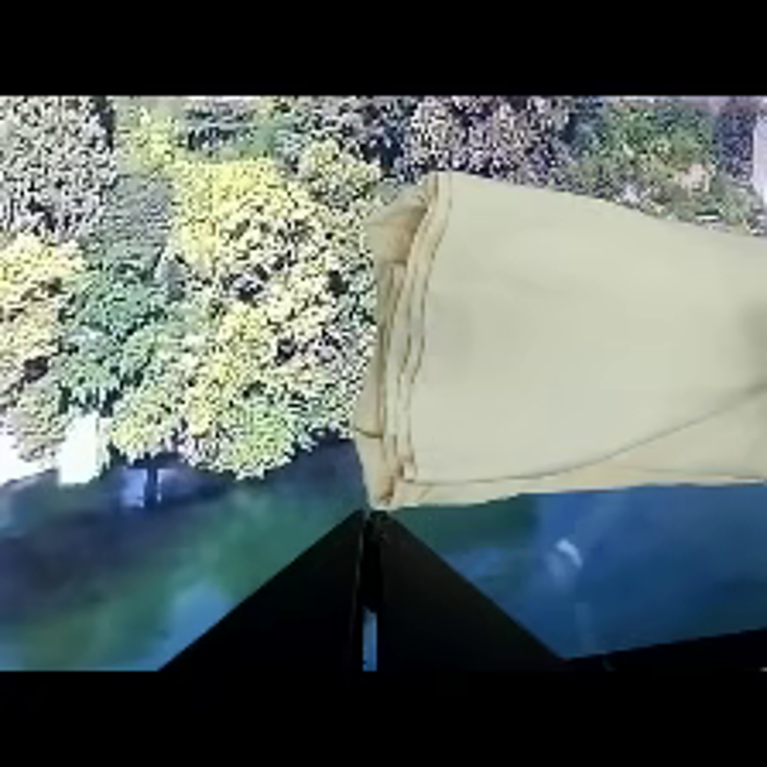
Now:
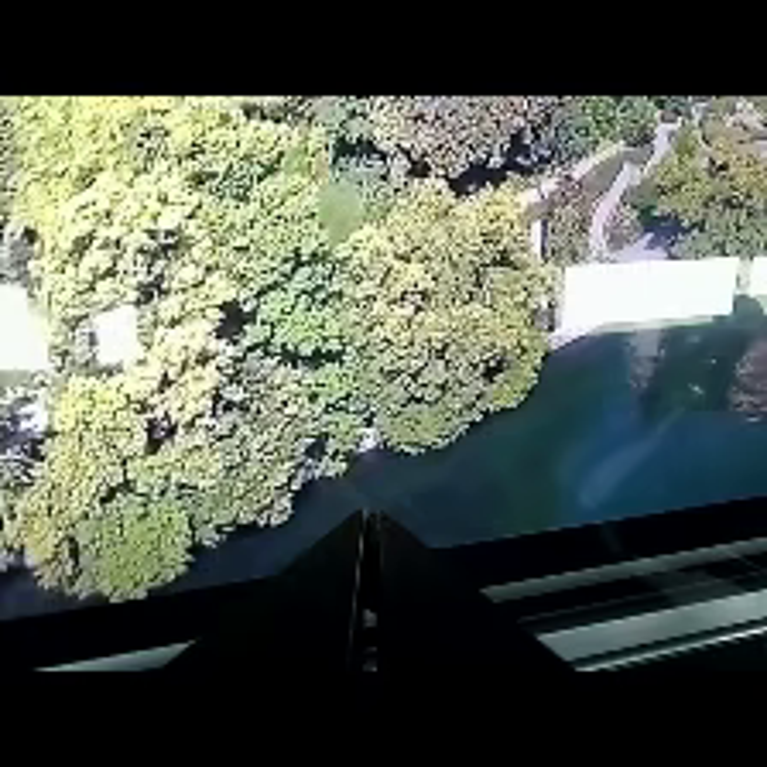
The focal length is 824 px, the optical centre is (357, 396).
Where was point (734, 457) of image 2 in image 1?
[683, 596]
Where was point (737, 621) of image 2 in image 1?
out of view
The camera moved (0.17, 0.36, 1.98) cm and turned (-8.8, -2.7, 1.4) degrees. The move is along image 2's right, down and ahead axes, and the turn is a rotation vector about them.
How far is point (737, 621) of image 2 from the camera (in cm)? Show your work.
Same point in image 1: out of view, so can't triangulate
Depth ≈ 61.8 cm
